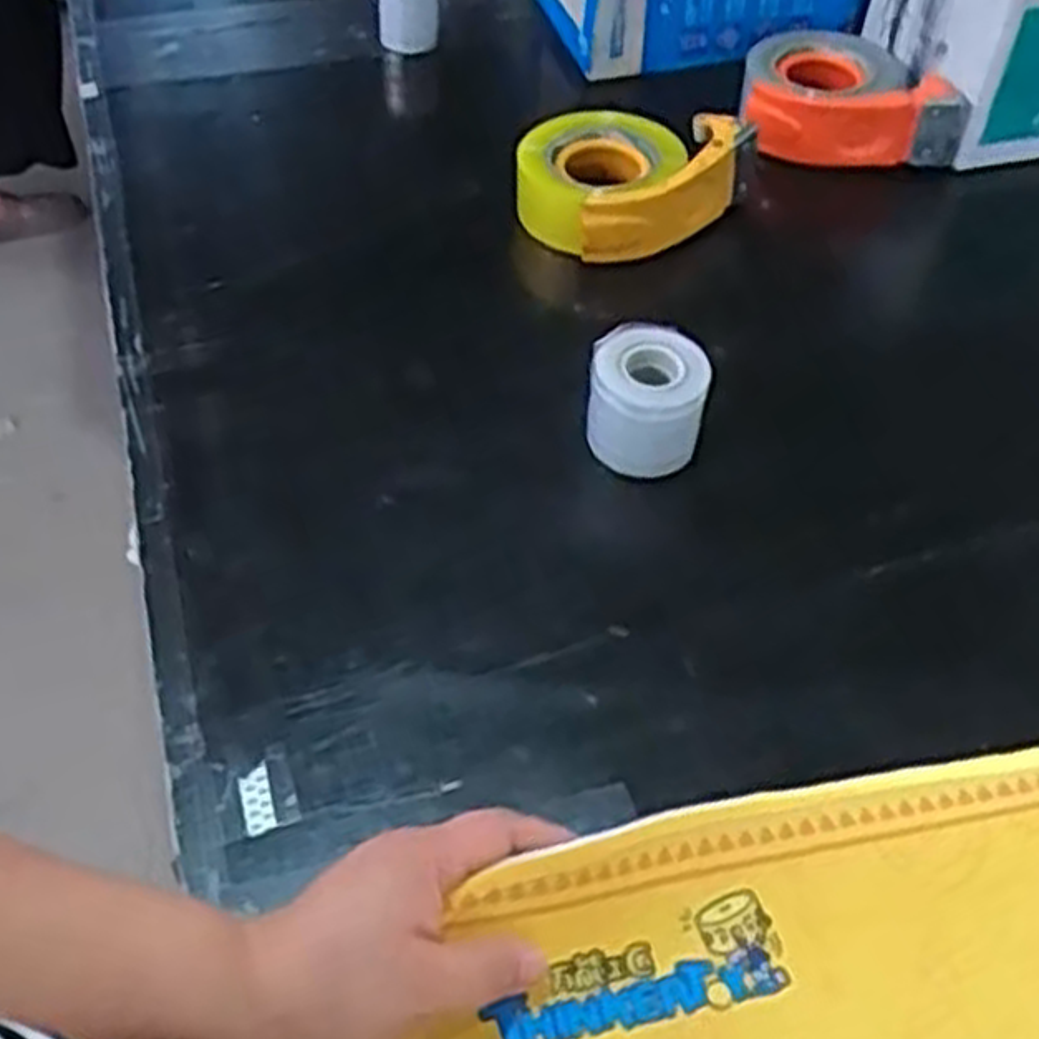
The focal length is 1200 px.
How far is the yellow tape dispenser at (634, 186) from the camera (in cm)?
88.1
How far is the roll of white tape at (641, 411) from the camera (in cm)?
71.5
